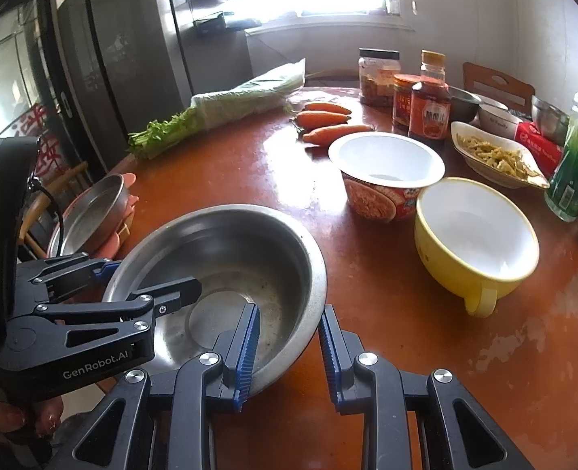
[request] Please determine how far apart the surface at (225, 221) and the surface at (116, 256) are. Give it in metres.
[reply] Just about 0.165 metres.
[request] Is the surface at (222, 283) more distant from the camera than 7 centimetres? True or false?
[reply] true
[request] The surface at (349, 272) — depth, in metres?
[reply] The depth is 0.190 metres.
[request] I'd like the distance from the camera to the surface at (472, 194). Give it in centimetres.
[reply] Somewhere near 18.1 centimetres.
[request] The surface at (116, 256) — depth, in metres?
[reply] The depth is 0.237 metres.
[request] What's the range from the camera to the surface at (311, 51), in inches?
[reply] I'd estimate 43.6 inches.
